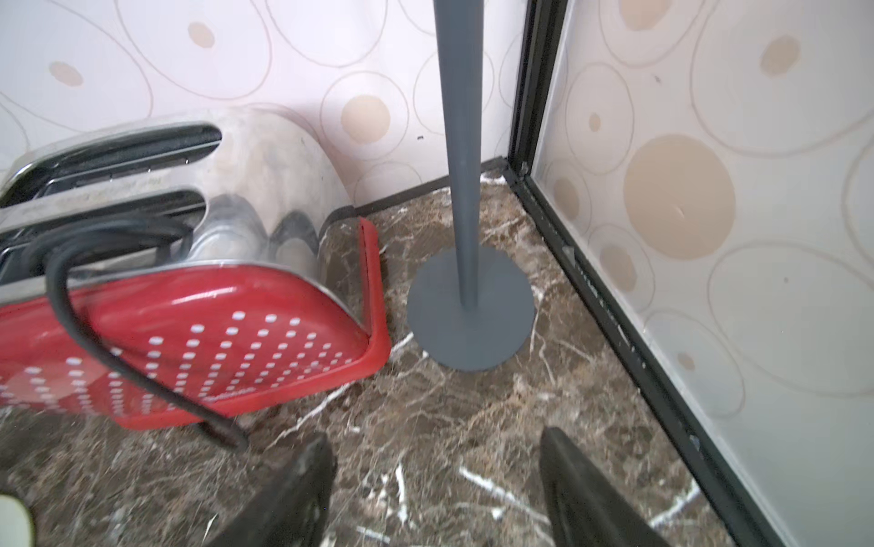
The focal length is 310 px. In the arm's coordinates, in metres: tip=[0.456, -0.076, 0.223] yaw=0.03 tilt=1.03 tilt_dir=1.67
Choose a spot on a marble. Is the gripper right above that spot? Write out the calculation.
Marble: pixel (435, 431)
Spot straight below the gripper: (462, 466)
Offset right in the image: about -0.024 m
Offset up in the image: about 0.026 m
Image right, in the arm's axes = (cos(yaw), sin(yaw)) = (cos(0.03), sin(0.03)) = (1.000, 0.030)
Image up, in the arm's axes = (-sin(yaw), cos(yaw)) = (-0.030, 1.000)
Move = offset right * image right + offset up * image up = -0.024 * (1.000, 0.030) + 0.026 * (-0.030, 1.000) = (-0.025, 0.025) m
Target = tip + move = (0.456, -0.076) + (-0.025, 0.025) = (0.431, -0.051) m
Length of the move = sqrt((-0.025)^2 + 0.025^2) = 0.035 m
Lined up (within 0.02 m)? 0.035 >= 0.02, so no
